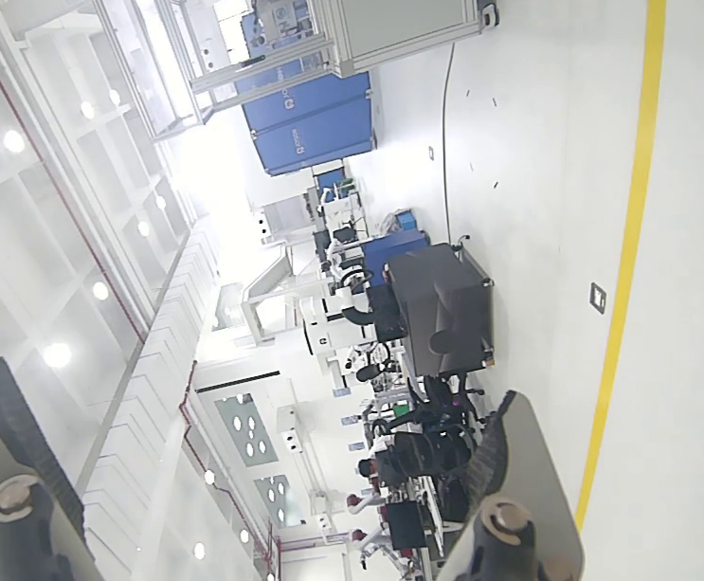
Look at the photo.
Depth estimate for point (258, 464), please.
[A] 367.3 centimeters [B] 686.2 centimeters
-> B
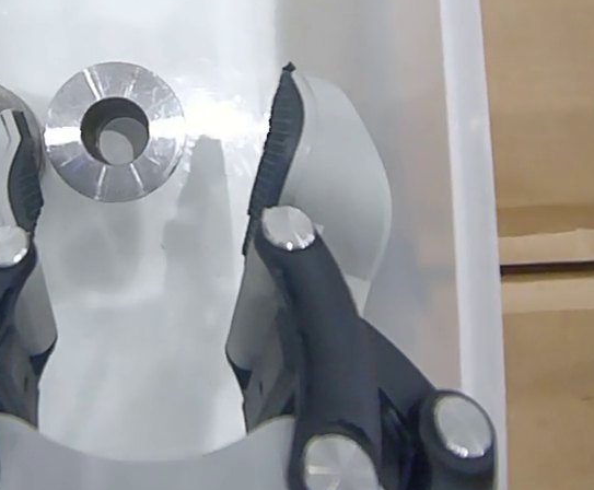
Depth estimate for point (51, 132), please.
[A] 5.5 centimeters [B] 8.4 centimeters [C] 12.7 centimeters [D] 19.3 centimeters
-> C
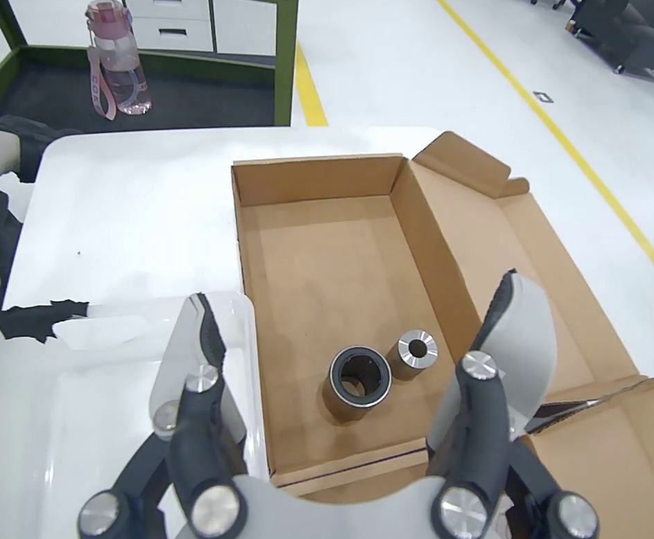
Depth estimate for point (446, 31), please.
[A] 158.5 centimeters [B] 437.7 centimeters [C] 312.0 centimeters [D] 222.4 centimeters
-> D
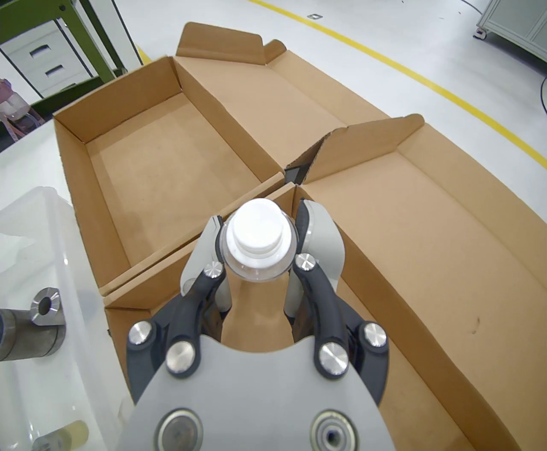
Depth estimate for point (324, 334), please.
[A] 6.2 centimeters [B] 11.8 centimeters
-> A
